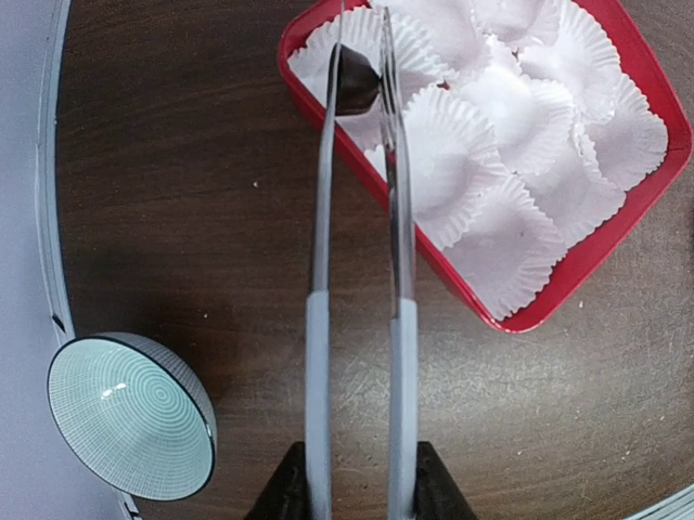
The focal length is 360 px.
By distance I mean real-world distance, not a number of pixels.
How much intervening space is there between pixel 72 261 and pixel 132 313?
2.40 inches

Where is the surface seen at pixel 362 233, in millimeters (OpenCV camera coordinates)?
(3, -22, 209)

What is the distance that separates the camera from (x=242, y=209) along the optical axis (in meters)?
0.20

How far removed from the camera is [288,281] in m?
0.21

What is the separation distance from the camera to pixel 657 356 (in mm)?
242

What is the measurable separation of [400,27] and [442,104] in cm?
4.7

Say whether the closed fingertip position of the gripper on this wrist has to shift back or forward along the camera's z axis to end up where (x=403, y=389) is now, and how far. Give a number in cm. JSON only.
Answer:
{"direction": "back", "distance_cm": 2.2}

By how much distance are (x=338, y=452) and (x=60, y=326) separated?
26.5 centimetres

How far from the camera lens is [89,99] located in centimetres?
18.1

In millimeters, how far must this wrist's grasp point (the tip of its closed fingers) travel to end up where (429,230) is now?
132

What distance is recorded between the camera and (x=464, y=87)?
0.571 feet

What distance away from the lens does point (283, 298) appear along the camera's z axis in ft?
0.70

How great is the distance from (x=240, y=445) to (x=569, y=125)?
30.1cm

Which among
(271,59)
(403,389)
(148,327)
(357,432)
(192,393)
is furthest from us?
(357,432)

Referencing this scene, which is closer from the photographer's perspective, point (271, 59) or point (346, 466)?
point (271, 59)

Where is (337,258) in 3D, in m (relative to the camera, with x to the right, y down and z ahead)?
(-0.011, -0.007, 0.211)

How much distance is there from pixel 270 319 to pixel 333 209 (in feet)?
0.25

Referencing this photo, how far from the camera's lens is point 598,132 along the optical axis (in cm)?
18.5

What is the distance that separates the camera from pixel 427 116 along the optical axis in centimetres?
17.7

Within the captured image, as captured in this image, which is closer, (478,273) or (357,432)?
(478,273)

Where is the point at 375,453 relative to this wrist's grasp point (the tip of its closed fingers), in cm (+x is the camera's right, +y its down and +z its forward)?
(1.2, 7.7, 14.6)

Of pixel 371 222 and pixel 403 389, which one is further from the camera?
pixel 371 222

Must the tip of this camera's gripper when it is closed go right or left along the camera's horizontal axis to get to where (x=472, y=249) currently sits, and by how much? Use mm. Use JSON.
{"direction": "right", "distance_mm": 66}

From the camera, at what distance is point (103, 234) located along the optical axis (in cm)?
19.9

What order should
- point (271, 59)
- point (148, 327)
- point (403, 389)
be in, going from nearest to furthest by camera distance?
1. point (403, 389)
2. point (271, 59)
3. point (148, 327)

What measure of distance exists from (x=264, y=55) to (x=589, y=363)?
311 mm

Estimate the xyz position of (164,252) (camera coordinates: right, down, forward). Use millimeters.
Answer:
(-119, -11, 205)
